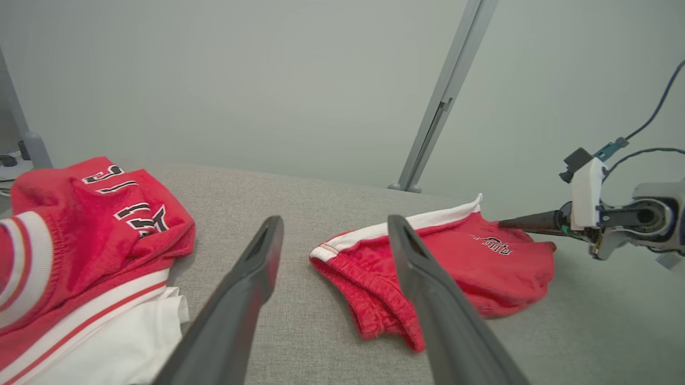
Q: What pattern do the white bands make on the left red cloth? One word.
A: Stripes
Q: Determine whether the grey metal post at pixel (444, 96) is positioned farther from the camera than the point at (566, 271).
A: yes
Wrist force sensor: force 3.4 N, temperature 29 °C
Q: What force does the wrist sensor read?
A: The wrist sensor reads a force of 3.4 N.
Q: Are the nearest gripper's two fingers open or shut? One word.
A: Open
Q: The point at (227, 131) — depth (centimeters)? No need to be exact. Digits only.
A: 64
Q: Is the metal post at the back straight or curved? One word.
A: Straight
